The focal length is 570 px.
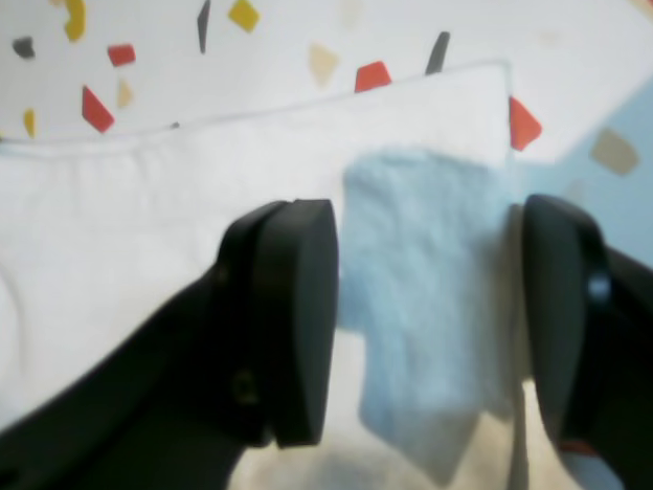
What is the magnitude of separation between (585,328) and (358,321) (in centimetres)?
7.1

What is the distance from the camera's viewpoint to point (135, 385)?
0.073 metres

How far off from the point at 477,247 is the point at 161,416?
76 mm

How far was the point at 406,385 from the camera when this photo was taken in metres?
0.134

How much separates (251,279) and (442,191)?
0.188 ft

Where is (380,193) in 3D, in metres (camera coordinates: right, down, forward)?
(0.013, -0.012, 0.134)

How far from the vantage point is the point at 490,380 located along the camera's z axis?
4.86 inches

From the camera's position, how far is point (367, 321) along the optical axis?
139 millimetres

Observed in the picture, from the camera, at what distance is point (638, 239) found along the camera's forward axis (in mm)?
104

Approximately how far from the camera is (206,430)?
84mm

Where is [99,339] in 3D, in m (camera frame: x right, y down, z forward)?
(-0.070, 0.030, 0.197)

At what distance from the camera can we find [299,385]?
0.089 metres

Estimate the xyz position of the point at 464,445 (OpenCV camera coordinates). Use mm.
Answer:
(32, 46, 128)

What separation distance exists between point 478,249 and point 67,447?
8.7 centimetres

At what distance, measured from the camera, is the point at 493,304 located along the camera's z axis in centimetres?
12.3

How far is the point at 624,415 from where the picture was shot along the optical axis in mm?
76
